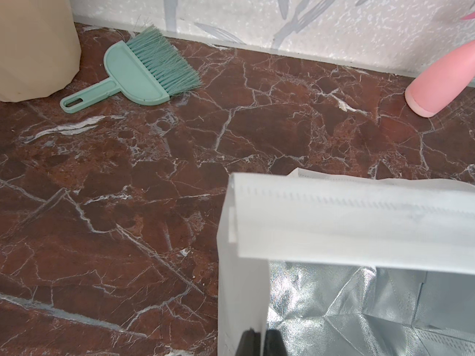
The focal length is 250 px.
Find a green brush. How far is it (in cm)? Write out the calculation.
Pixel: (149, 71)
Edge pixels: (65, 112), (179, 53)
Size in the image = √((179 − 65)² + (112 − 53)²) = 128 px
Physical size ≈ 19.1 cm
Depth = focal length × physical size ÷ size in the image = 250 × 19.1 ÷ 128 = 37.3 cm
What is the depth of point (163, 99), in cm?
38.6
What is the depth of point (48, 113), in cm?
34.1
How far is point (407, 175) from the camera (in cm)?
47.5
